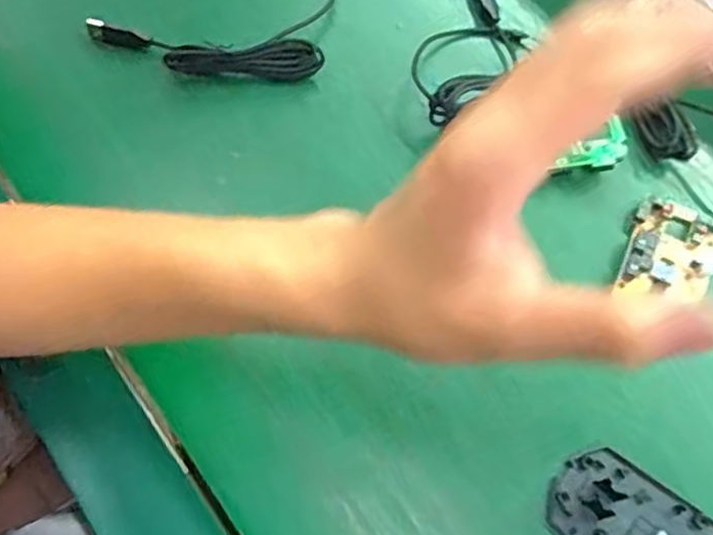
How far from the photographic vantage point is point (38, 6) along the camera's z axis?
50.1cm

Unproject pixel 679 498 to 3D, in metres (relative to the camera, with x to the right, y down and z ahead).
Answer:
(0.157, 0.112, 0.393)

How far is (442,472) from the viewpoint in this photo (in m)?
0.398

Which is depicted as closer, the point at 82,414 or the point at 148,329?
the point at 148,329

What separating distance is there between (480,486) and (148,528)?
0.170m

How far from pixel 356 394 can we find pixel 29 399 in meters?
0.177

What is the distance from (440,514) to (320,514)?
0.202ft

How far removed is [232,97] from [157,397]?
0.205m

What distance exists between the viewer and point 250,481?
0.399 meters

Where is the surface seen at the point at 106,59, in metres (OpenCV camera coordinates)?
(-0.177, -0.146, 0.476)

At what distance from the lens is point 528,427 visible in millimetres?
403

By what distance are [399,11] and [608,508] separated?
335 mm

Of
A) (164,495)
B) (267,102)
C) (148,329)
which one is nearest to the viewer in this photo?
(148,329)

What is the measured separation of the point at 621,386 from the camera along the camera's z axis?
410mm

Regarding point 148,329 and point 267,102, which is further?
point 267,102

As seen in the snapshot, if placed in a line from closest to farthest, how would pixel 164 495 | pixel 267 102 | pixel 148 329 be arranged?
pixel 148 329, pixel 164 495, pixel 267 102

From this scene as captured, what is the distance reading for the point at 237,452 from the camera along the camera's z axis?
1.317 ft

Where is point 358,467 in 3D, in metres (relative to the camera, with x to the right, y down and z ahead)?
(-0.001, 0.105, 0.401)

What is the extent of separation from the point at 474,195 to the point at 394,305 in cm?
4.8

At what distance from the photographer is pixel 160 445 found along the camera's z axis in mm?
386

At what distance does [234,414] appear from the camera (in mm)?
404

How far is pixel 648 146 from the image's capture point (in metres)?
0.453
